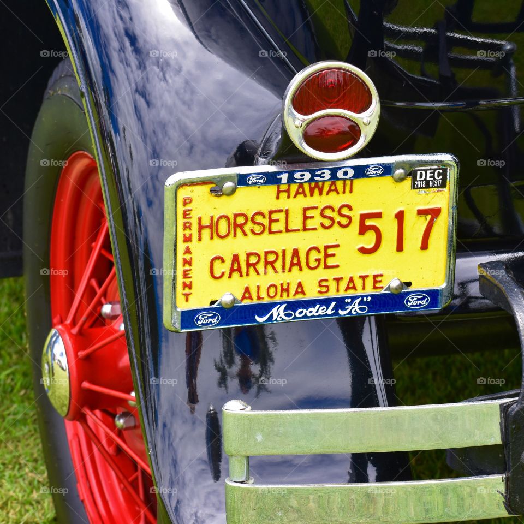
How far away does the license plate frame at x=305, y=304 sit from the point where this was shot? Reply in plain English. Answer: Somewhere near 1.30 meters.
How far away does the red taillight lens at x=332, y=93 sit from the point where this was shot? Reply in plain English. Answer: Somewhere near 1.25 meters.
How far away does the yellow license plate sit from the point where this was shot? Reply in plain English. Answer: Somewhere near 1.28 meters.
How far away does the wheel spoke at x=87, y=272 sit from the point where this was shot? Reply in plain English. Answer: Somewhere near 1.76 meters.
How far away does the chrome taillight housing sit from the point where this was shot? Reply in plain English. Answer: Somewhere near 1.24 meters.
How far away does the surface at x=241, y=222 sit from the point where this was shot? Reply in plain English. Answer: Somewhere near 1.26 meters.
